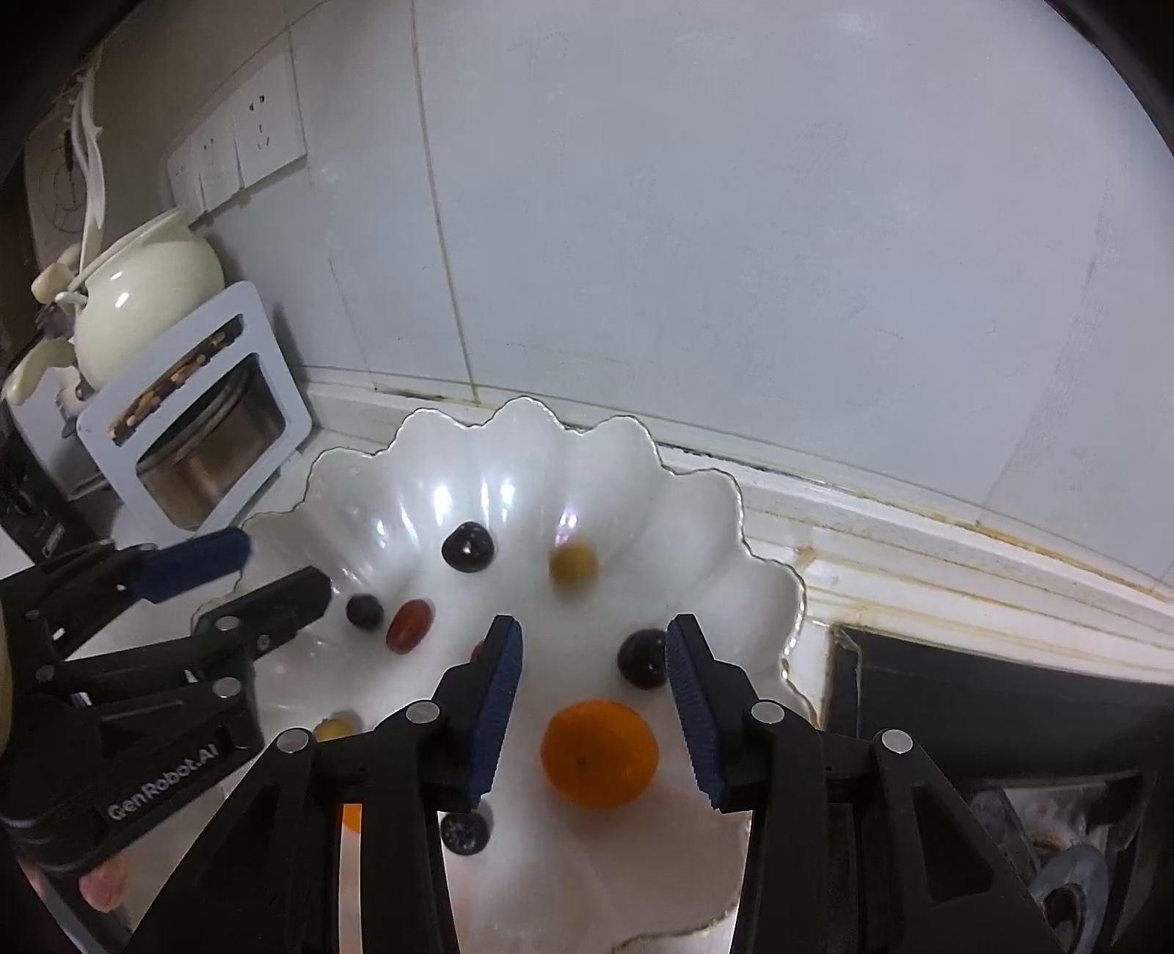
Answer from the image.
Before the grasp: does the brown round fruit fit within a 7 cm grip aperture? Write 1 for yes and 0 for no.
1

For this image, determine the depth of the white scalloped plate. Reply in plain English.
The white scalloped plate sits about 25.3 cm away.

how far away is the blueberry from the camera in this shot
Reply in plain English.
22.8 cm from the camera.

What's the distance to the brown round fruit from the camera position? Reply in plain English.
The brown round fruit sits about 24.7 cm away.

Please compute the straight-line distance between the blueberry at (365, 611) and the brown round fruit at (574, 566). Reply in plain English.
Approximately 12.3 cm.

